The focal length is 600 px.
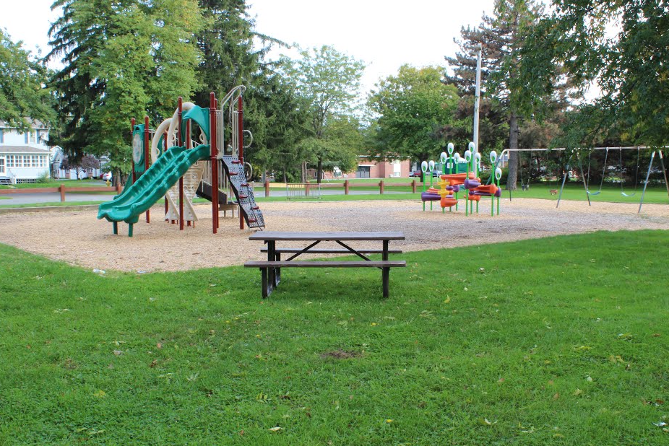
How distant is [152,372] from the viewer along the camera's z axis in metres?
4.42

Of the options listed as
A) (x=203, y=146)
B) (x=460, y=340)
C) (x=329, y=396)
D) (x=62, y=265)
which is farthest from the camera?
(x=203, y=146)

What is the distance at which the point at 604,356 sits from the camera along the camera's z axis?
4653 mm

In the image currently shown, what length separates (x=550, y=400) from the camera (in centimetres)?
384

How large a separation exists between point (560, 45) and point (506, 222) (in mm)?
6739

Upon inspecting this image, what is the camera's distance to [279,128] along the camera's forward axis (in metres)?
45.4

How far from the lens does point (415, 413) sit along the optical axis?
3670mm

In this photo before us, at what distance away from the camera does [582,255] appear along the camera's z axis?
9572mm

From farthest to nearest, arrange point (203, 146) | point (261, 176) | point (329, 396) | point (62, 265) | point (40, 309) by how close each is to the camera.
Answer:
point (261, 176), point (203, 146), point (62, 265), point (40, 309), point (329, 396)

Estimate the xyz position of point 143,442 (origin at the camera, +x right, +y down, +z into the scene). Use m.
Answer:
(-1.08, 1.24, 3.36)

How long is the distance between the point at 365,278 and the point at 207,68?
38.3 m

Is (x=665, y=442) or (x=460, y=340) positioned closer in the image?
(x=665, y=442)

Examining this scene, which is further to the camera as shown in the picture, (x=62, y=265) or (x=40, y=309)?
(x=62, y=265)

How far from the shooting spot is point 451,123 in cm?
4549

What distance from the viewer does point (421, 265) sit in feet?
29.0

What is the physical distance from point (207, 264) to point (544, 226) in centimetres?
946

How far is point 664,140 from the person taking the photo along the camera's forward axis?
11518mm

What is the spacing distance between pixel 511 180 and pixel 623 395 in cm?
3668

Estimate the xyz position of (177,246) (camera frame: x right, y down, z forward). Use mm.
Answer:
(-3035, 454, 11545)

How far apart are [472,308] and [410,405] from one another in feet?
8.76

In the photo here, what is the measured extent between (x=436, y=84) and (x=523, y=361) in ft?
172

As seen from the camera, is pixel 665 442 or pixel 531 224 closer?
pixel 665 442

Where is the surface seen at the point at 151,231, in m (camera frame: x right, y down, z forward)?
(-4.41, 0.20, 14.41)
